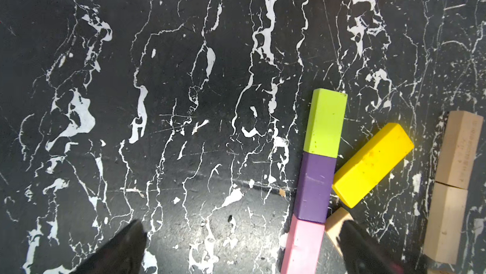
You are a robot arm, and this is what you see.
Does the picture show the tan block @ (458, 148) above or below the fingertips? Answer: above
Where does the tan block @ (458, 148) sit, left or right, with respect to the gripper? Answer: right
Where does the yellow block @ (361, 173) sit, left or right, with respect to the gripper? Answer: right
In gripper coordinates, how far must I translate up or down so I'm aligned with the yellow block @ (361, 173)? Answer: down by 4.8 cm
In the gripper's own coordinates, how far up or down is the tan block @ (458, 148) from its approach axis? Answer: down by 3.5 cm
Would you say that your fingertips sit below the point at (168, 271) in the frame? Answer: no
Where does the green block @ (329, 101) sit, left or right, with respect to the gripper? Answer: right
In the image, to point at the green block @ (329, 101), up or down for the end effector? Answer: up
